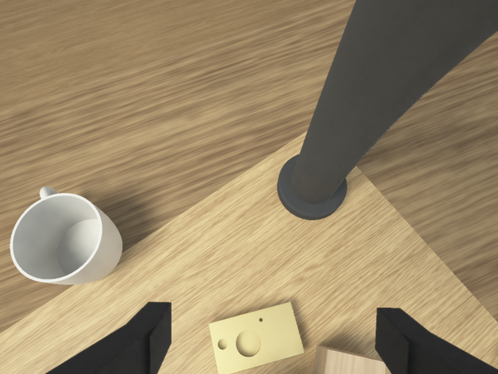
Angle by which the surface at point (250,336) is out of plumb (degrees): 90
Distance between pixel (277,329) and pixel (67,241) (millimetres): 277
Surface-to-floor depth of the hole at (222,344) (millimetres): 8
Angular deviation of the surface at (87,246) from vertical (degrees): 90
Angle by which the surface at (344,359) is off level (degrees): 0
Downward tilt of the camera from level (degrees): 70
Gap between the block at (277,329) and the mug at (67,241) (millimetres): 131
